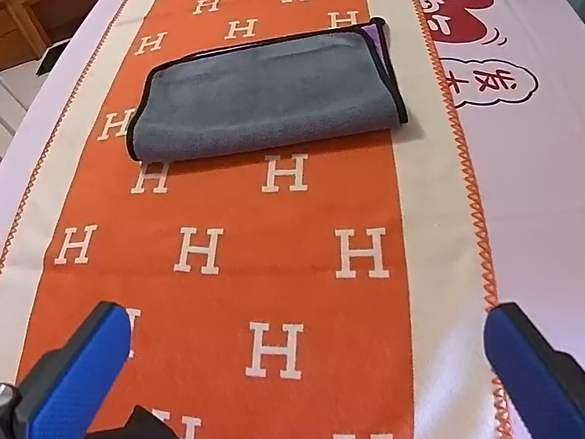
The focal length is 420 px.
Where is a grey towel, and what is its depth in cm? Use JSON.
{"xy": [318, 85], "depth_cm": 45.9}
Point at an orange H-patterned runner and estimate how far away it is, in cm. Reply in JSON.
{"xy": [296, 291], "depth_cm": 34.0}
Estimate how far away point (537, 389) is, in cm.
7.9
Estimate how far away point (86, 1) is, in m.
2.012
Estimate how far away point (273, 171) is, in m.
0.415
